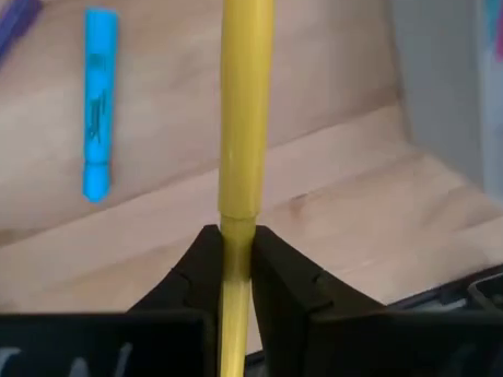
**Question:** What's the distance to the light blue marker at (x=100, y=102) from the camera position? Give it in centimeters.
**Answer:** 21.6

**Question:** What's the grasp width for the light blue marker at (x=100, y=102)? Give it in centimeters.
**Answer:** 1.7

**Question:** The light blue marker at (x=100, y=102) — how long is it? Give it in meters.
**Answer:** 0.120

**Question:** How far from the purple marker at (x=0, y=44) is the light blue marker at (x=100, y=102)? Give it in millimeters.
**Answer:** 64

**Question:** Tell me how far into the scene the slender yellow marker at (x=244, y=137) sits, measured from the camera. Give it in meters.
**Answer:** 0.080

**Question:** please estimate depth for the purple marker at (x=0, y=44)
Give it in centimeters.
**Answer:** 20.4

